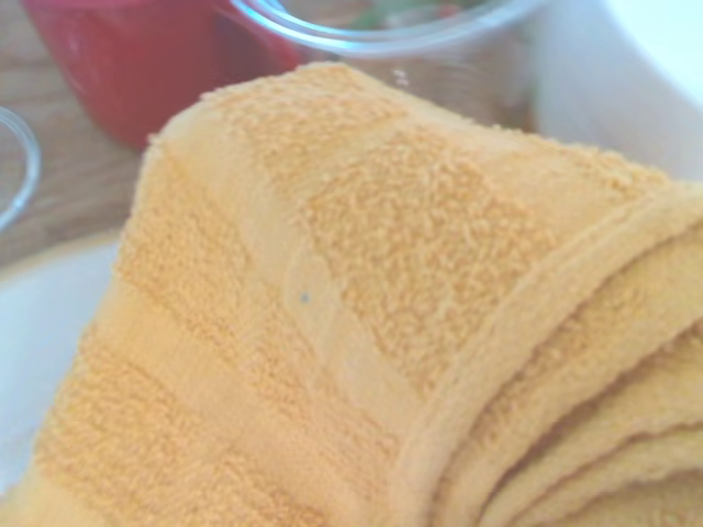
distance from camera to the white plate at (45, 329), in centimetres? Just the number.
21.4

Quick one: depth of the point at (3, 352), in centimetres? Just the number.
21.0

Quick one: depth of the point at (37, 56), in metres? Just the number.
0.271

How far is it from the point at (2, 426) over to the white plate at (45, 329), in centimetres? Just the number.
3.2

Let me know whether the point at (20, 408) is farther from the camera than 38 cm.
No

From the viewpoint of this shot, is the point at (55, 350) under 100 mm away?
No

